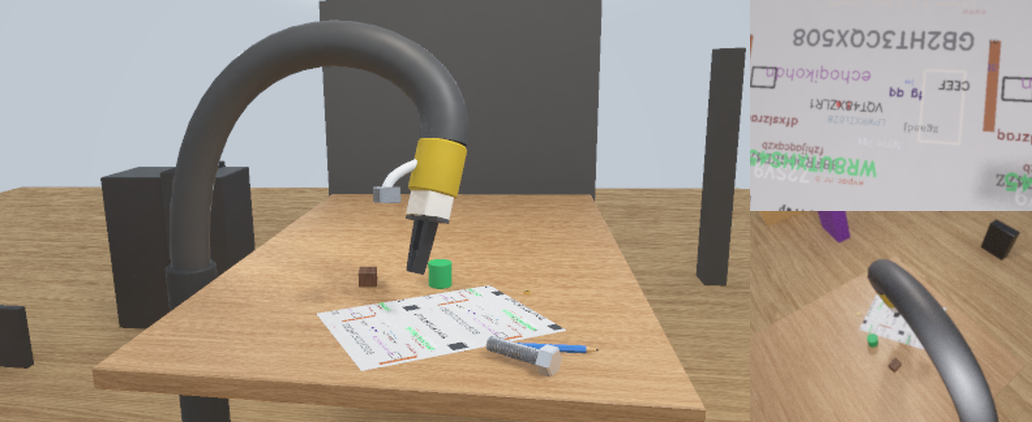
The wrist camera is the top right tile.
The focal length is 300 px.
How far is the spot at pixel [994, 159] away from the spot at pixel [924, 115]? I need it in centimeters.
I get 4.6 cm.
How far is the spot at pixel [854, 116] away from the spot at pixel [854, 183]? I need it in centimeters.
I get 3.9 cm.
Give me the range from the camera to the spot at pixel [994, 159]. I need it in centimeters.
It's 15.5 cm away.
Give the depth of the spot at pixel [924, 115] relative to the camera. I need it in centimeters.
That's 17.1 cm.
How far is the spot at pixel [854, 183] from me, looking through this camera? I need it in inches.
Looks like 6.8 in.
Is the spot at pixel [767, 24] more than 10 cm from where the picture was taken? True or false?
True.
